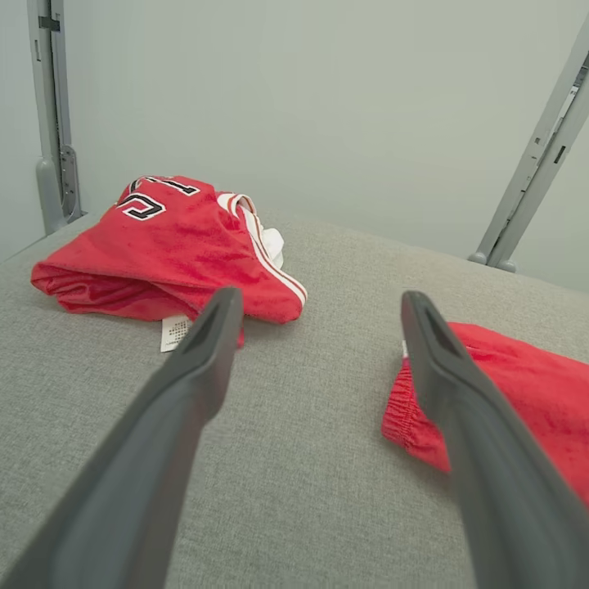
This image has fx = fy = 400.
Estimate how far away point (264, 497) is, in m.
0.220
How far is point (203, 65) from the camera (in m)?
0.795
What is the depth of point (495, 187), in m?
0.838
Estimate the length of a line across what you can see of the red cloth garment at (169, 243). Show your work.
True size ≈ 11.1 cm
Opposite edges: (168, 315), (170, 176)
Size in pixels = √((170 − 168)² + (315 − 176)²) = 139 px
